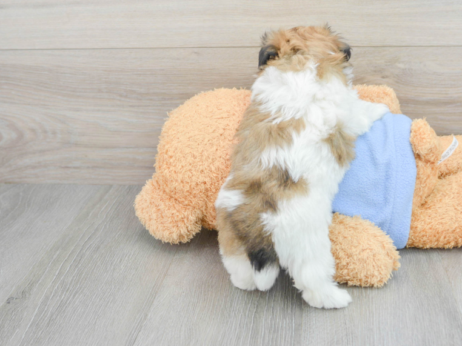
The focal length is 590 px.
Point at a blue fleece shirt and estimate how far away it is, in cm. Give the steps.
Position in the image: (382, 179)
Endpoints: (378, 226), (388, 113)
Size in pixels = √((388 - 378)² + (226 - 113)²) = 113 px
Actual size ≈ 12.8 cm
Distance = focal length · actual size / size in pixels = 590 · 12.8 / 113 = 66.8 cm
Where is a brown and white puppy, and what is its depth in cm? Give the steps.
Position in the image: (293, 165)
Endpoints: (268, 288), (314, 26)
Size in pixels = √((314 - 268)² + (288 - 26)²) = 266 px
Actual size ≈ 27.6 cm
Distance = focal length · actual size / size in pixels = 590 · 27.6 / 266 = 61.2 cm
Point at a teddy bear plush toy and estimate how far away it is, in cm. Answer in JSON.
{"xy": [371, 191], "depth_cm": 67.1}
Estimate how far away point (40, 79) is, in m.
0.85
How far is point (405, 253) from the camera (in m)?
0.72
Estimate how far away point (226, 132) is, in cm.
70.3
